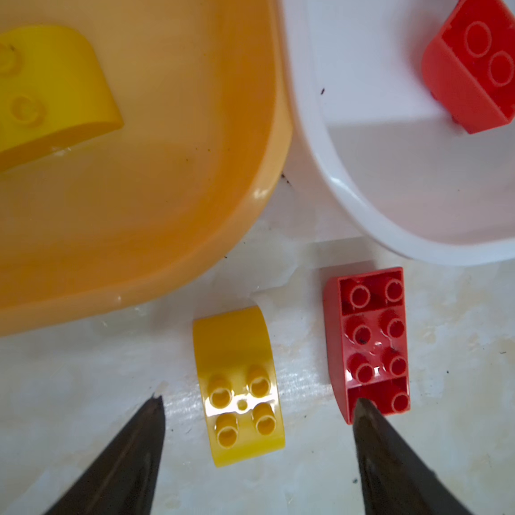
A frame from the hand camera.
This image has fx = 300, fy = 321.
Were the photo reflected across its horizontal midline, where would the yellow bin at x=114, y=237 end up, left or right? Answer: Left.
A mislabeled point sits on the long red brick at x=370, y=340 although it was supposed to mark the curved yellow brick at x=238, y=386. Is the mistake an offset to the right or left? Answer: Right.
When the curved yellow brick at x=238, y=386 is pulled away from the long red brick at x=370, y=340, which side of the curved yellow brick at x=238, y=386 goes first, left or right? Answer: Left.
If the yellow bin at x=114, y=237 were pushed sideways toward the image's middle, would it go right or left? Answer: Right.
